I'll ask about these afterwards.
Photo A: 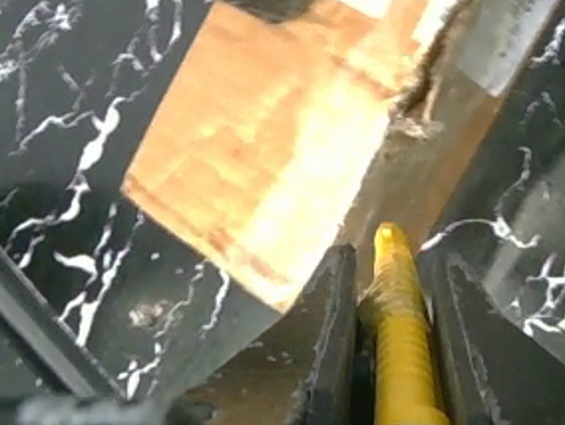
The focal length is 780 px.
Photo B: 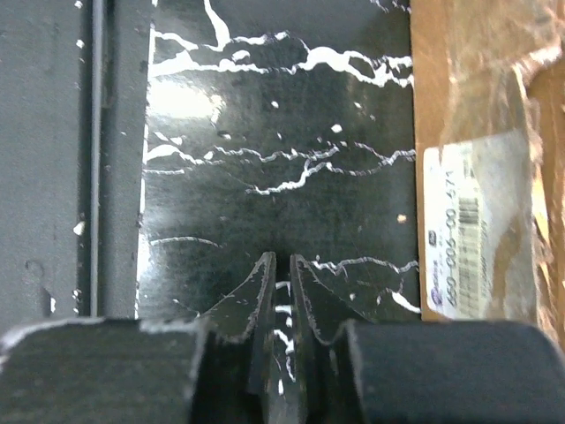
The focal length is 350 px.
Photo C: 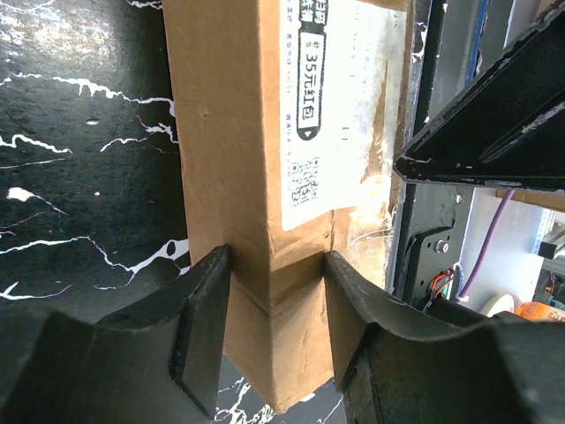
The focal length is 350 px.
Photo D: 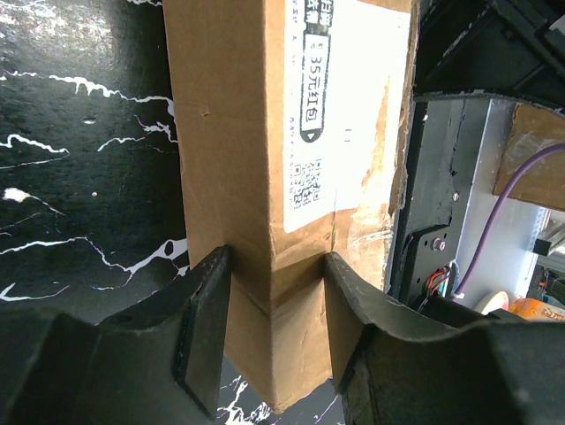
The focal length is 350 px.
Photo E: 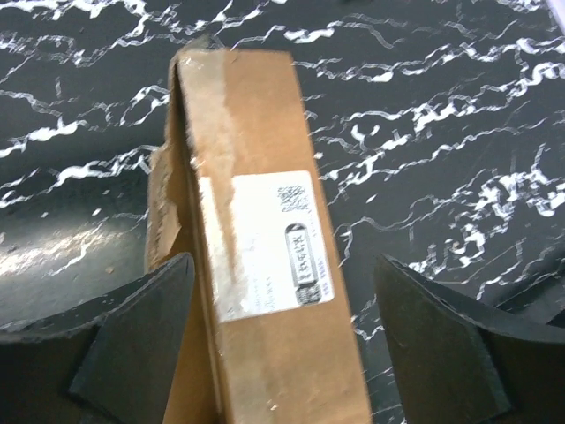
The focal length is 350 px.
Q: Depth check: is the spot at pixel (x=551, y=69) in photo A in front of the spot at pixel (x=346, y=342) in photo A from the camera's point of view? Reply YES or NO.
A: NO
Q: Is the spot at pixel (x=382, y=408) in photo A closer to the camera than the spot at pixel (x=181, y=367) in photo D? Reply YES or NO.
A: NO
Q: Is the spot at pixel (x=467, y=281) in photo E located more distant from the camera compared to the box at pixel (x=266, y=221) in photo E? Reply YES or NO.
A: YES
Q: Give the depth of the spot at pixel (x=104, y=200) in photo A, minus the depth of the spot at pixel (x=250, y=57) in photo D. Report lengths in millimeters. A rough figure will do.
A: 247
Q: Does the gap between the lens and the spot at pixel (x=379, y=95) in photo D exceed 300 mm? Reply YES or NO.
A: NO
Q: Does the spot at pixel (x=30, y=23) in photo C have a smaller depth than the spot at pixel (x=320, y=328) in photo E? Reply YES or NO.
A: YES
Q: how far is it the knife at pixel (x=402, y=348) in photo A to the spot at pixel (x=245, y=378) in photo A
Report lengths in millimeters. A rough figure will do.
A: 30
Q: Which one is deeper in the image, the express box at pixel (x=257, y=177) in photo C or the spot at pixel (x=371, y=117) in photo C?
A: spot at pixel (x=371, y=117) in photo C
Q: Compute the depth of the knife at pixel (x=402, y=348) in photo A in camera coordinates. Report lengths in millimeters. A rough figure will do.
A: 110
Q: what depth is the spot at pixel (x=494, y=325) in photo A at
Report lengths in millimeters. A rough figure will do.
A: 101
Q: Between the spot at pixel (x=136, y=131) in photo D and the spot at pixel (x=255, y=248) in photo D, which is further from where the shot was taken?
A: spot at pixel (x=136, y=131) in photo D
